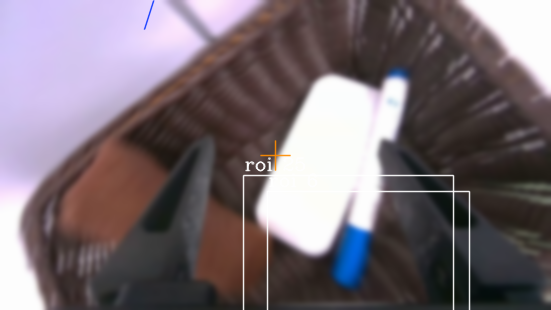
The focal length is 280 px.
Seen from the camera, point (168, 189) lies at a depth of 91 millimeters.
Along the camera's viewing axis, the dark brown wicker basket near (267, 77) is 207 millimeters out.
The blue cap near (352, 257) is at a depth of 181 millimeters.
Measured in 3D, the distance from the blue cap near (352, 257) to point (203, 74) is 151 millimeters.
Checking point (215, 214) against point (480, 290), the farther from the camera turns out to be point (215, 214).
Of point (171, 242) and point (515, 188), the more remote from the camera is point (515, 188).
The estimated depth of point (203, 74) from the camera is 172 millimeters.
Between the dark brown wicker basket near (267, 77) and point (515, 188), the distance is 167 millimeters.
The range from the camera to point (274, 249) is 247 millimeters.
